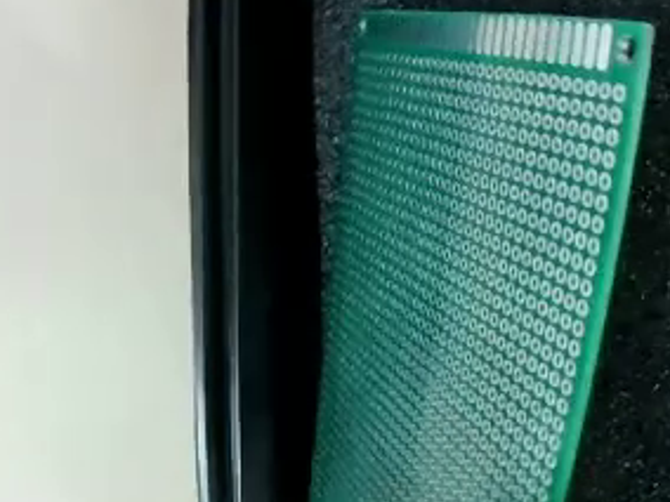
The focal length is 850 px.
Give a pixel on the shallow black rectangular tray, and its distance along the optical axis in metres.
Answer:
(222, 213), 0.161 metres

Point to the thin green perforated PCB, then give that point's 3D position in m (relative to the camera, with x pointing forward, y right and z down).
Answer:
[489, 380], at (0.121, 0.022, 0.019)

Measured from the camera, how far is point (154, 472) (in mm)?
221

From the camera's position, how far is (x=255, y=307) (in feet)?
0.55

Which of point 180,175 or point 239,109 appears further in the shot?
point 180,175

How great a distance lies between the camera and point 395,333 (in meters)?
0.15

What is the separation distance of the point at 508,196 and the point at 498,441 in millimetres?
35

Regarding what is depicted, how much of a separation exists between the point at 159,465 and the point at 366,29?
12.8cm

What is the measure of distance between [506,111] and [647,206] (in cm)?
3.6

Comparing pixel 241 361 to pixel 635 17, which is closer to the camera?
pixel 635 17

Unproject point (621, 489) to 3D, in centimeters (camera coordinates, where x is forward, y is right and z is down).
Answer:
(14.7, 5.3, 4.3)

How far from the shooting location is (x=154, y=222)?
0.677 ft

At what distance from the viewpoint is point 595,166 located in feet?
0.35

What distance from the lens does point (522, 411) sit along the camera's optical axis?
0.11m

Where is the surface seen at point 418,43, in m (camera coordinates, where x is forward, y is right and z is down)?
(0.144, 0.014, -0.036)

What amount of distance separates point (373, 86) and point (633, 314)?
0.06 m

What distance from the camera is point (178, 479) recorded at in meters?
0.22

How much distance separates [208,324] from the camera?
0.540 feet

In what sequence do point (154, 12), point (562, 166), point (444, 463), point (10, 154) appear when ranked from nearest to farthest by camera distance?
point (562, 166), point (444, 463), point (154, 12), point (10, 154)
